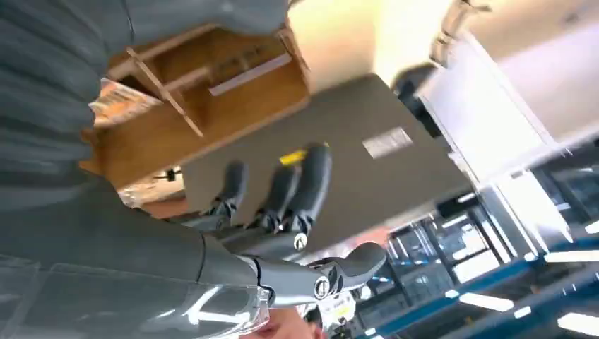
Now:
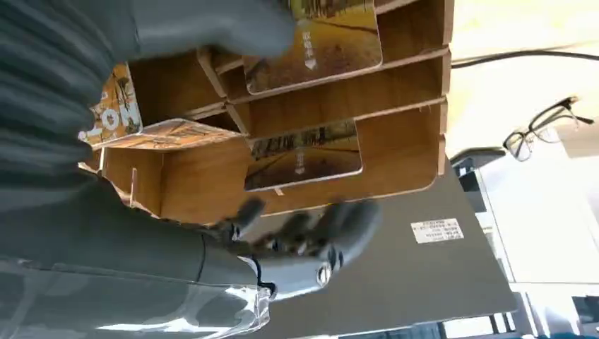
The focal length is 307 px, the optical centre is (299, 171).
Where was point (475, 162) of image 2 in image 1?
[414, 85]
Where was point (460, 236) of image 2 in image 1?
[409, 141]
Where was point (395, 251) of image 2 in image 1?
[355, 170]
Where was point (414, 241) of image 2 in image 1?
[371, 158]
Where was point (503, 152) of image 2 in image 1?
[434, 66]
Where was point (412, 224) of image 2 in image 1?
[364, 143]
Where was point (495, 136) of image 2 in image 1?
[420, 51]
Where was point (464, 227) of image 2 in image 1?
[411, 133]
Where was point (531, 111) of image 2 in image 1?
[439, 15]
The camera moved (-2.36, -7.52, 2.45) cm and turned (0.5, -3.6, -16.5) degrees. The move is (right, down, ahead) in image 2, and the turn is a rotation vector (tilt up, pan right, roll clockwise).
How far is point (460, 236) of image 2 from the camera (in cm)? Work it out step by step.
In image 1: (409, 141)
Lens distortion: small
Without the rotation = (409, 141) rotated by (-0.5, 3.6, 16.5) degrees = (435, 179)
Disparity in y = 179 - 236 = -57 px
Pixels from centre = 179 - 171 = 8 px
Depth = (focal length * move down - pixels from centre * move ahead) / disparity = (307 * (-7.52) - 8 * 2.45) / (-57) = (-2308.64 - 19.6) / (-57) = -2328.24 / (-57) = 40.8 cm
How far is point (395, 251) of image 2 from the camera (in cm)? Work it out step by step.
In image 1: (355, 170)
Lens distortion: small
Without the rotation = (355, 170) rotated by (-0.5, 3.6, 16.5) degrees = (372, 192)
Disparity in y = 192 - 251 = -59 px
Pixels from centre = 192 - 171 = 21 px
Depth = (focal length * move down - pixels from centre * move ahead) / disparity = (307 * (-7.52) - 21 * 2.45) / (-59) = (-2308.64 - 51.45) / (-59) = -2360.09 / (-59) = 40.0 cm
